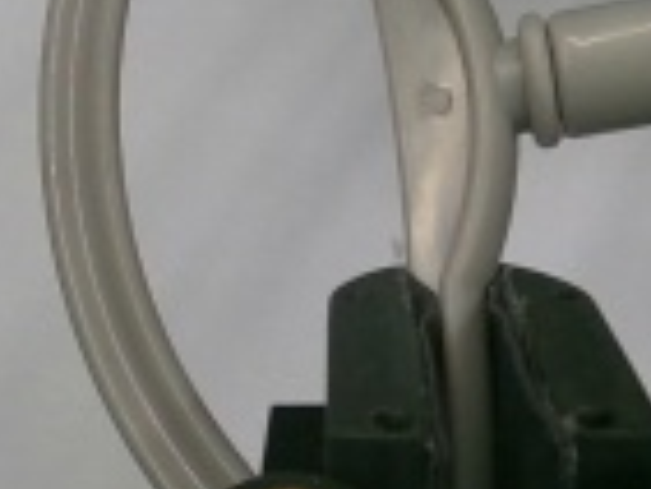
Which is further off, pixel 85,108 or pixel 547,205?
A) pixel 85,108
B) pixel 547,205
B

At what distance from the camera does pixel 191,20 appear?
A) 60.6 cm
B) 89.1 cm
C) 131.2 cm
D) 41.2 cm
D

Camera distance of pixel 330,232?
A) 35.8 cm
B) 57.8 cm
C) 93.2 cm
A

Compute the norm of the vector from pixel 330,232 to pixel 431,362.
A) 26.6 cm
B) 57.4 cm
A

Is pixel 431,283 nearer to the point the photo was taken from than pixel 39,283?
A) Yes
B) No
A

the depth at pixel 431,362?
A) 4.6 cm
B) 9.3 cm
B

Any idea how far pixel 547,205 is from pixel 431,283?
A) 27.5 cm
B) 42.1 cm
A

